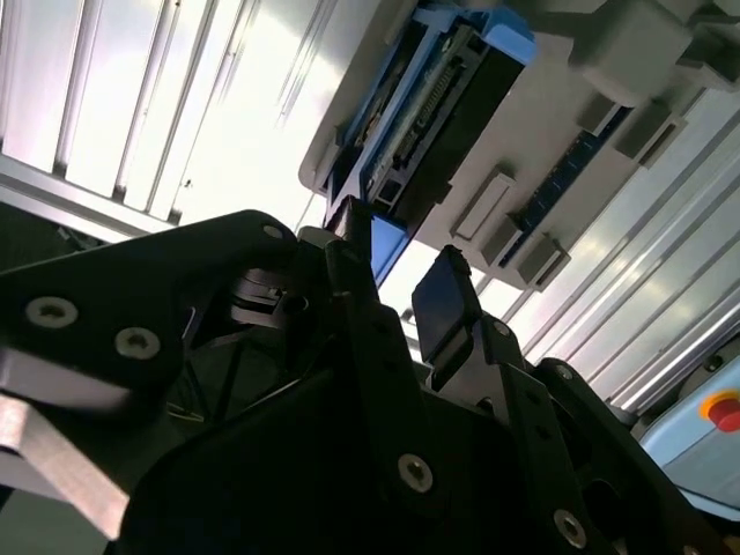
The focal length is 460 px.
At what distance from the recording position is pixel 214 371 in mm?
1341

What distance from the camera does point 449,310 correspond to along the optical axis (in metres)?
0.14

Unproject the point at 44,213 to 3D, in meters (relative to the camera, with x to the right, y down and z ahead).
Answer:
(-0.233, -0.044, 0.325)

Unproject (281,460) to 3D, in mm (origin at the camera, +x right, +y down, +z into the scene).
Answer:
(-13, 28, 68)

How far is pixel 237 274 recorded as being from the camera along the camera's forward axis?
99mm

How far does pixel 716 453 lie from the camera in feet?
1.49

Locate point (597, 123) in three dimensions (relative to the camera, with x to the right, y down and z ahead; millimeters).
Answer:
(142, -94, 282)

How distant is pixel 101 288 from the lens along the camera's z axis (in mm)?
74

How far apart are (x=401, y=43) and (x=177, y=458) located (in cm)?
23.7

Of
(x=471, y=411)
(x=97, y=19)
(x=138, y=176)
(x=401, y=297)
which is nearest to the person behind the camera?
(x=471, y=411)

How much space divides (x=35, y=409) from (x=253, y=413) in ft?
0.10

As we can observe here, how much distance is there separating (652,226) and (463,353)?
0.31 metres

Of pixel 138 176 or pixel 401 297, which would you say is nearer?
pixel 138 176

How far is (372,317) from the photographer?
9.4cm

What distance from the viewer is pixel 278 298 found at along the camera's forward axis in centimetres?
11.1

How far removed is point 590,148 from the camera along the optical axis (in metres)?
0.29

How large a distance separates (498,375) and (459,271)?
0.05m

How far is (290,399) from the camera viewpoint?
78 millimetres

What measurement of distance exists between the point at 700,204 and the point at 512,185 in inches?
6.30

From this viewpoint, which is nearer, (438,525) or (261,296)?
(438,525)

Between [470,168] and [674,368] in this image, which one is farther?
[674,368]

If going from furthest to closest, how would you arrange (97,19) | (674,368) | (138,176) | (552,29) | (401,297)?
(674,368), (401,297), (138,176), (97,19), (552,29)

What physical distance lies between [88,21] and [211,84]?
2.93 inches
